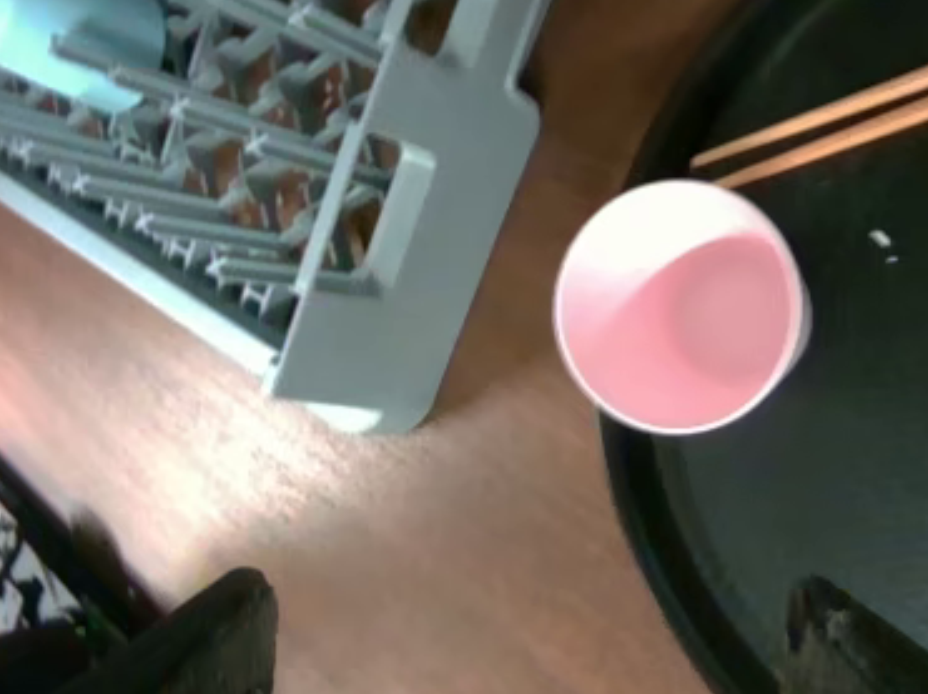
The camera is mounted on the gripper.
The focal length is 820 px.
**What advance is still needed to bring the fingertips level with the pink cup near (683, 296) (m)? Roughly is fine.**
0.19 m

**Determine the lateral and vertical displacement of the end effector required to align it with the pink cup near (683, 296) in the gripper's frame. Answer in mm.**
55 mm right; 41 mm down

